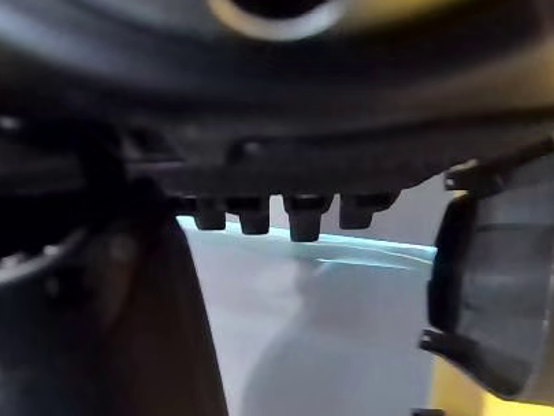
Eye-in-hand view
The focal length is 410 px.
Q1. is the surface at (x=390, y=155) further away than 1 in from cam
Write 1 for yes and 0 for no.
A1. 1

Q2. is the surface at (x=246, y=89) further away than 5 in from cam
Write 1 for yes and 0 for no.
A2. 0

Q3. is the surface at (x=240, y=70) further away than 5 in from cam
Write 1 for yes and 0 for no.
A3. 0

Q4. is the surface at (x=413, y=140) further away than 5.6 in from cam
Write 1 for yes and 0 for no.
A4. 0

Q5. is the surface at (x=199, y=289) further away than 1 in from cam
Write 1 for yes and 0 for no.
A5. 1

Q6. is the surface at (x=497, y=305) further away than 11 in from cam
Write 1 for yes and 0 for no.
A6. 0

